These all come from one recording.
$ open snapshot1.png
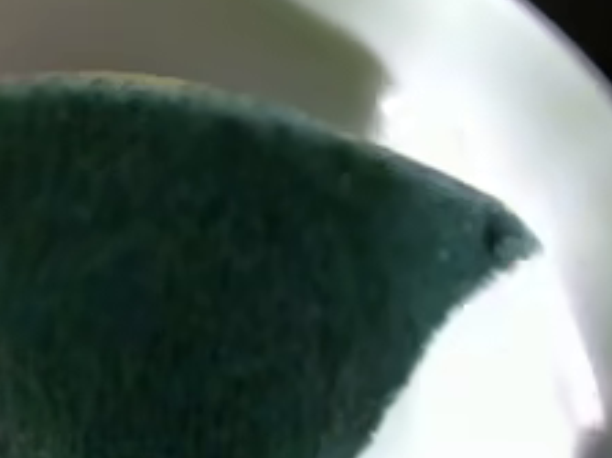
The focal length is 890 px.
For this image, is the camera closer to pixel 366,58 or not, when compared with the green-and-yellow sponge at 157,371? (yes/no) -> no
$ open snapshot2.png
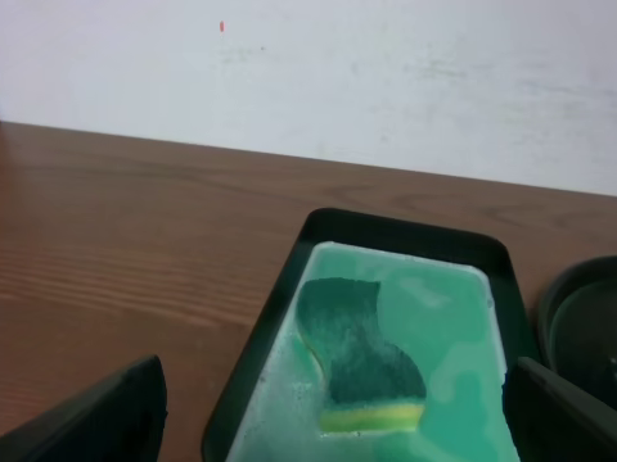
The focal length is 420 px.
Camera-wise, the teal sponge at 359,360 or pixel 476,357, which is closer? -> the teal sponge at 359,360
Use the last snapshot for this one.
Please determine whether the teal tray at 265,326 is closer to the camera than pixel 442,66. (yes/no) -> yes
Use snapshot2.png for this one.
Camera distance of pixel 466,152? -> 56.7 cm
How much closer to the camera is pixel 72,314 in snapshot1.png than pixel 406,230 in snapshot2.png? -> 31.9 cm
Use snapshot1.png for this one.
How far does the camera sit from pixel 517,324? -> 13.0 cm
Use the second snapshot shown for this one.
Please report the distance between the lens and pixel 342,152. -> 59.1 cm
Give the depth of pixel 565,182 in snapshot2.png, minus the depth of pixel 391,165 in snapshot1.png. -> 48.4 cm
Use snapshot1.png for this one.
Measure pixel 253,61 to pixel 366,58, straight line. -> 1.4 cm
